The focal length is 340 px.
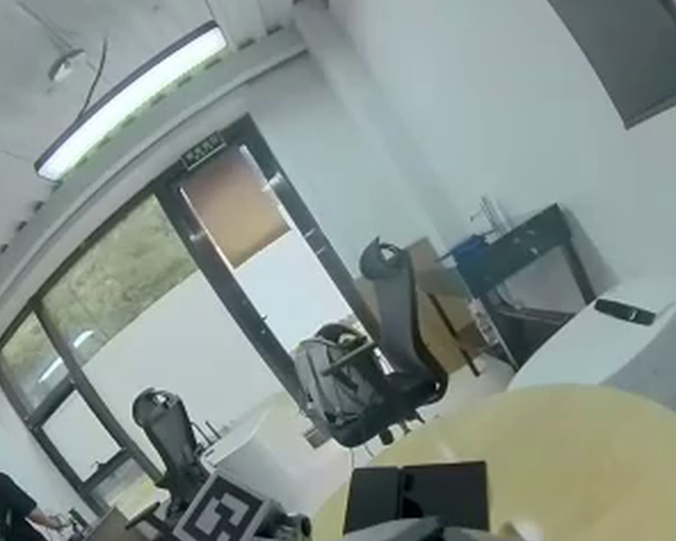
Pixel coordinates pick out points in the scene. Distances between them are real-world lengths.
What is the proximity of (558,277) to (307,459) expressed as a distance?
6.989ft

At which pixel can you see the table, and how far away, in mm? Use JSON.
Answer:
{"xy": [663, 457], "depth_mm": 174}

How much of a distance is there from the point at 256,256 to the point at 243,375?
2.990ft

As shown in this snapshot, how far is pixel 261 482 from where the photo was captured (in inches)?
76.11

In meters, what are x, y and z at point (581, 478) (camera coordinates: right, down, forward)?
(0.217, 0.187, 0.222)

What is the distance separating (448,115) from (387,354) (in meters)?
1.159

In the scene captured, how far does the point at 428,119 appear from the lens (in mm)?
1755

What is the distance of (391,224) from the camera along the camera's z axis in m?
2.426

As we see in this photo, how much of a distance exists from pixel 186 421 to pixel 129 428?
1.393 metres

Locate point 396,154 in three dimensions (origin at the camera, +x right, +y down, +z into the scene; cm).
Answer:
(33.0, -71.7, 210.8)

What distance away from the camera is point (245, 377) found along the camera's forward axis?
8.748 ft

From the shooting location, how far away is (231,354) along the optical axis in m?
2.677

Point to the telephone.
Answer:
(414, 498)

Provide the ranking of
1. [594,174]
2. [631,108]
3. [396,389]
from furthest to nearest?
[396,389] → [594,174] → [631,108]

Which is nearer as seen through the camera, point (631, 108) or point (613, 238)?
point (631, 108)

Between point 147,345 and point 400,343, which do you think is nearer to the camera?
point 400,343

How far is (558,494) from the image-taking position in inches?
8.89

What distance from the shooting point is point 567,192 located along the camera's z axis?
3.386 feet

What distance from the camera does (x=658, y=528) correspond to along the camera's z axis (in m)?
0.127
